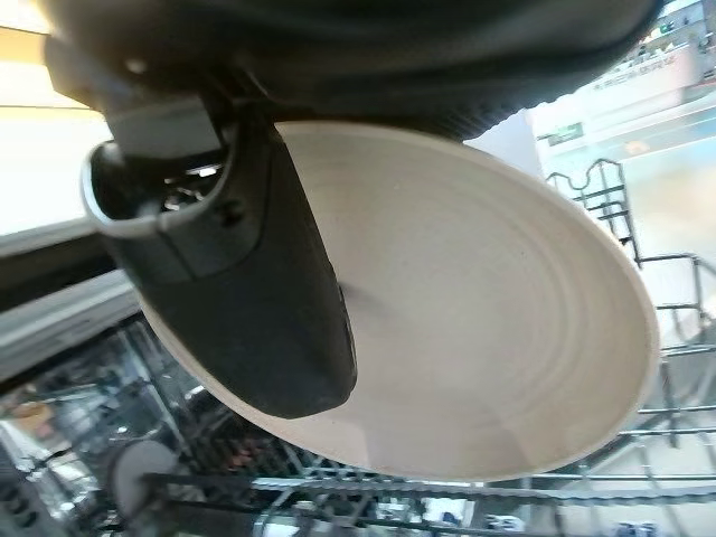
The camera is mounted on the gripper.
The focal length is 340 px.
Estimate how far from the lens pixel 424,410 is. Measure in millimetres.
180mm.
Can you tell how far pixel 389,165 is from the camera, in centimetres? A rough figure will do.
9cm.
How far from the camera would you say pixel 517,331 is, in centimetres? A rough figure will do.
14cm.
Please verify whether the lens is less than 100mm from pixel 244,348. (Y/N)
Y.
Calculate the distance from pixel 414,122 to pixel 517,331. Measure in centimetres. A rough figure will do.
10cm.
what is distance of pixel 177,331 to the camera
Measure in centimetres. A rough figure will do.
7cm.
